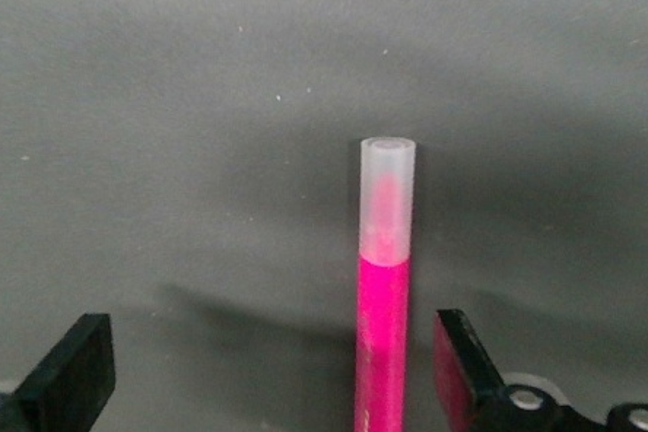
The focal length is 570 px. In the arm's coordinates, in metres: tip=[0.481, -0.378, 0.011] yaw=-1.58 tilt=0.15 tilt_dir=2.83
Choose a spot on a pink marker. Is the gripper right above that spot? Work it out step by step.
Pink marker: pixel (386, 155)
Going straight down, the gripper lands at: (281, 316)
Gap right in the picture ≈ 0.032 m
Gap up in the picture ≈ 0.055 m
Picture right, in the arm's axes = (cos(yaw), sin(yaw)) = (cos(-1.58), sin(-1.58)) = (-0.009, -1.000)
Picture up, in the arm's axes = (-sin(yaw), cos(yaw)) = (1.000, -0.009)
Move = gap right × picture right + gap up × picture up = 0.032 × (-0.009, -1.000) + 0.055 × (1.000, -0.009) = (0.055, -0.032) m
Target = tip + move = (0.481, -0.378) + (0.055, -0.032) = (0.536, -0.410) m
Distance to move = √(0.055² + (-0.032)²) = 0.064 m
Lined up (within 0.02 m)? 0.064 ≥ 0.02, so no
